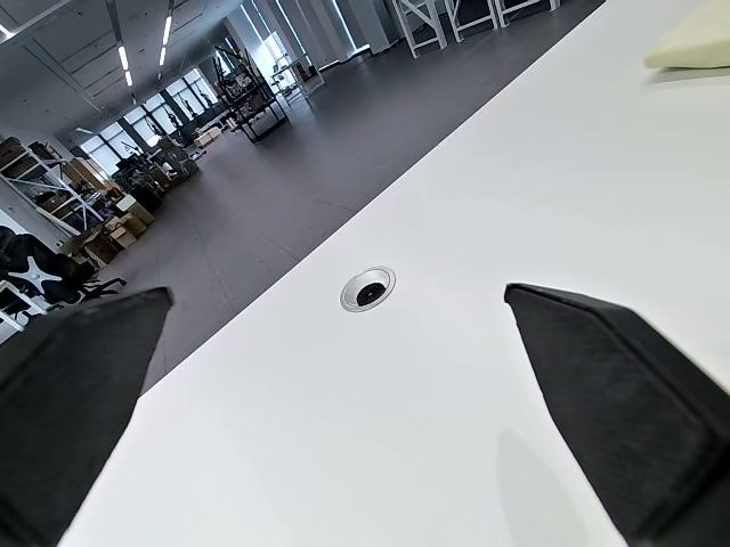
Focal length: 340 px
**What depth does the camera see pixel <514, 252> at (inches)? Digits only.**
12.3

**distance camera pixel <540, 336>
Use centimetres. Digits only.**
8.3

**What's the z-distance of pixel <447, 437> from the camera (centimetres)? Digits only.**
21.5

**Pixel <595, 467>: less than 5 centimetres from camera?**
No

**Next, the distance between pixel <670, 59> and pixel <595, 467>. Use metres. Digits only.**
0.539

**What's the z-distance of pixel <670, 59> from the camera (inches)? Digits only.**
15.4

